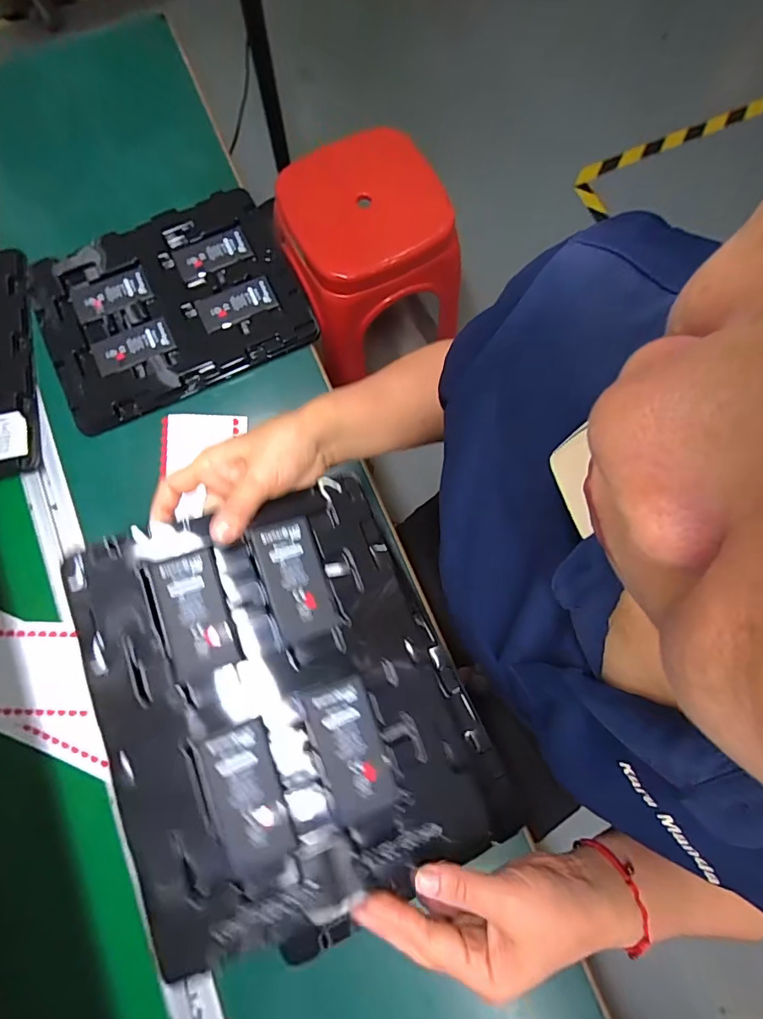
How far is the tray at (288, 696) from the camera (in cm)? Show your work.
Edge pixels: (202, 517), (337, 919)
Physical size ≈ 29.8 cm
Apparent size = √((337 - 202)² + (919 - 517)²) = 424 px
Focal length ≈ 470 px
Distance = focal length · physical size / apparent size = 470 · 29.8 / 424 = 33.0 cm
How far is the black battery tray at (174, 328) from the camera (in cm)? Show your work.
Edge pixels: (49, 355), (288, 260)
Physical size ≈ 29.2 cm
Apparent size = √((288 - 49)² + (355 - 260)²) = 257 px
Distance = focal length · physical size / apparent size = 470 · 29.2 / 257 = 53.4 cm
